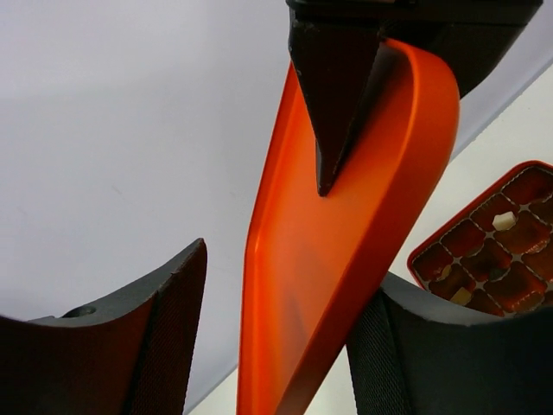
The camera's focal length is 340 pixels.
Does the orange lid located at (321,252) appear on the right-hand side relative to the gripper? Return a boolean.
true
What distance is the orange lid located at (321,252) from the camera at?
approx. 13.1 centimeters
